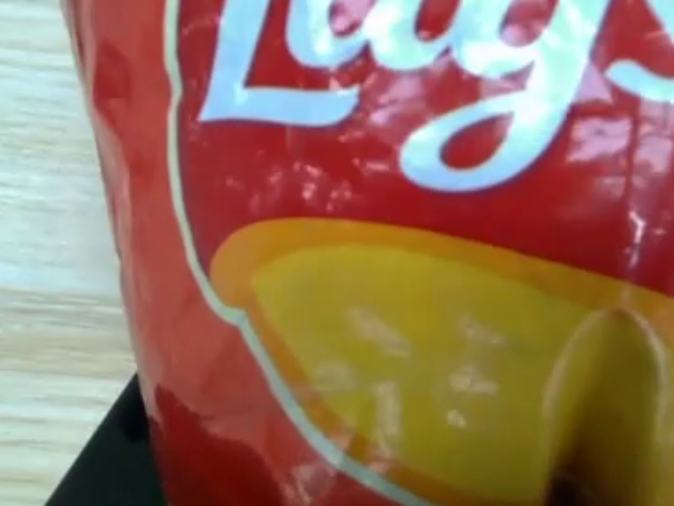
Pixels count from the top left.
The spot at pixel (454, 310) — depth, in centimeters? 5.2 cm
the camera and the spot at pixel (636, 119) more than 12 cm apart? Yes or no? No
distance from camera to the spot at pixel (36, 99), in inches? 6.7 in
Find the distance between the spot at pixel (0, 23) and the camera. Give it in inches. 6.9 in
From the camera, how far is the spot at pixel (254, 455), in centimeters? 6.2 cm
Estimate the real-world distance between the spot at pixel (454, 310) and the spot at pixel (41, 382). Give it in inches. 5.5 in
